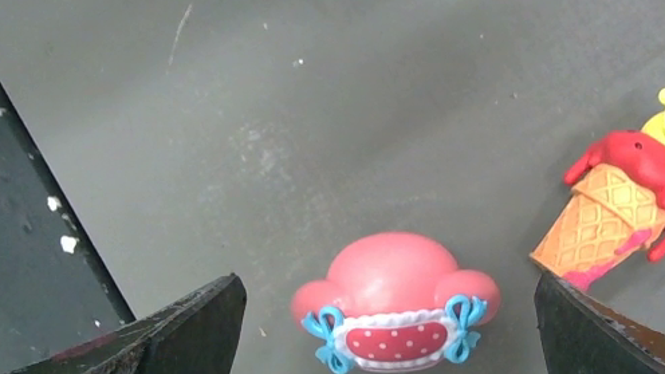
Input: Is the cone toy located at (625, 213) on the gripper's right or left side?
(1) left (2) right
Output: 2
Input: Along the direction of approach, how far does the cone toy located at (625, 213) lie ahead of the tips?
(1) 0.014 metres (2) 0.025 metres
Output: 2
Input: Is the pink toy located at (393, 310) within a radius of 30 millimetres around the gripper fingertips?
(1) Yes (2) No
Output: 1
